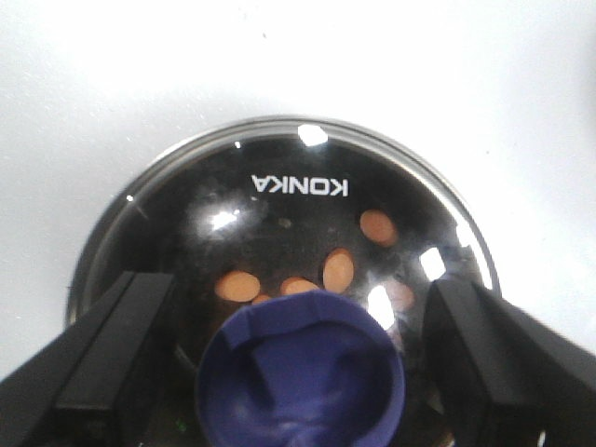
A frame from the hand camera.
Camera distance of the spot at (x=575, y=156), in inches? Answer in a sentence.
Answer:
The distance from the camera to the spot at (x=575, y=156) is 10.7 in.
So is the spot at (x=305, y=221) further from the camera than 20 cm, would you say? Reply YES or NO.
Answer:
YES
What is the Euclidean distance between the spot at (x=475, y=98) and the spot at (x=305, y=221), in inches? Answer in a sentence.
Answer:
Measured point to point, the spot at (x=475, y=98) and the spot at (x=305, y=221) are 4.8 in apart.
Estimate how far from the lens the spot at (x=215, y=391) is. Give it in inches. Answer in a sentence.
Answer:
The distance from the camera to the spot at (x=215, y=391) is 5.1 in.
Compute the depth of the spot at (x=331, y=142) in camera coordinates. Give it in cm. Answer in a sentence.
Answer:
The spot at (x=331, y=142) is at a depth of 17.5 cm.
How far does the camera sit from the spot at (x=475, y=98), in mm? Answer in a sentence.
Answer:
The depth of the spot at (x=475, y=98) is 268 mm.
